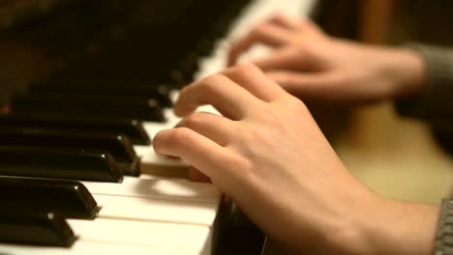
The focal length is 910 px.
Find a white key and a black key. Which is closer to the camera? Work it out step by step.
White key: at (157, 188), depth ≈ 40.6 cm
Black key: at (87, 106), depth ≈ 49.1 cm
Comparison: 40.6 < 49.1
Answer: white key
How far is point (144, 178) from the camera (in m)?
0.42
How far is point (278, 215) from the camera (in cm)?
38.4
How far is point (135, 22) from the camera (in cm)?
69.4
